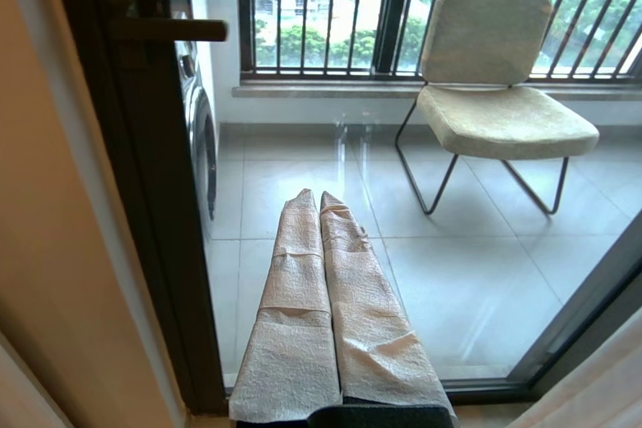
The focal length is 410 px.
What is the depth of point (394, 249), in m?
1.584
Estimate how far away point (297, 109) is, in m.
2.039
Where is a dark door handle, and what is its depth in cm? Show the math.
Position in the image: (170, 30)
Edges: (108, 28), (227, 31)
Size in pixels = √((227 − 108)² + (31 − 28)²) = 119 px
Actual size ≈ 12.2 cm
Distance = focal length × actual size / size in pixels = 410 × 12.2 / 119 = 42.0 cm
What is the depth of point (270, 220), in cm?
167.2
